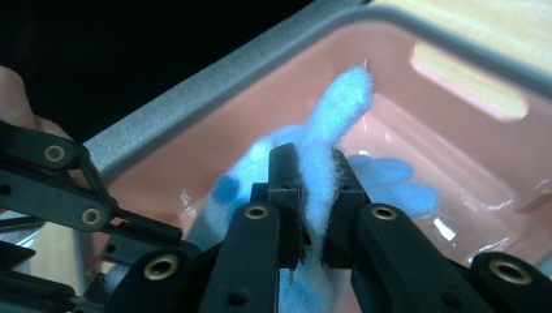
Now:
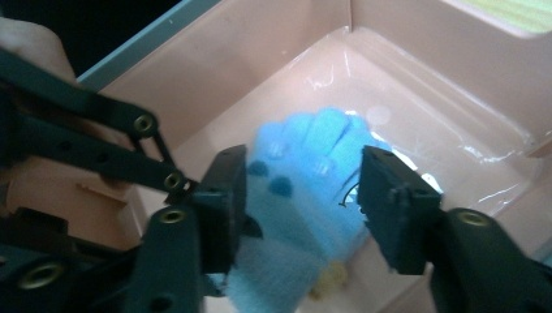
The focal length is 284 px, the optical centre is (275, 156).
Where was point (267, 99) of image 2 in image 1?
hidden
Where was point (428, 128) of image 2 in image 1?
[432, 183]
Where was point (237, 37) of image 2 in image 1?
[273, 103]
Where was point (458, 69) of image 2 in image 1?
[456, 136]
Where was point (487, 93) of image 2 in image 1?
[481, 157]
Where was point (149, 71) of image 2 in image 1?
[203, 130]
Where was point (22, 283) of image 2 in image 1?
on the gripper
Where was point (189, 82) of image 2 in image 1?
[232, 138]
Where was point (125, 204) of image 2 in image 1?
hidden
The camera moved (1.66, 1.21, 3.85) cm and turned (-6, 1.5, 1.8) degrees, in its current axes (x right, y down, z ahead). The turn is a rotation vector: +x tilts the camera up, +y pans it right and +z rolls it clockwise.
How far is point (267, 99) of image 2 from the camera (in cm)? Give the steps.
Match in image 1: hidden, so can't triangulate
Depth by eye ~ 22.4 cm
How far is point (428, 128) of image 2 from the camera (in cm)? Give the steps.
Match in image 1: (432, 183)
Lens distortion: small
Without the rotation = (432, 183) rotated by (6, -1.5, -1.8) degrees = (422, 148)
Disparity in y = 148 - 128 = 20 px
Pixels from centre = 148 - 156 = -8 px
Depth = (focal length * move down - pixels from centre * move ahead) / disparity = (284 * 1.21 - (-8) * 3.85) / 20 = (343.64 - (-30.8)) / 20 = 374.44 / 20 = 18.7 cm
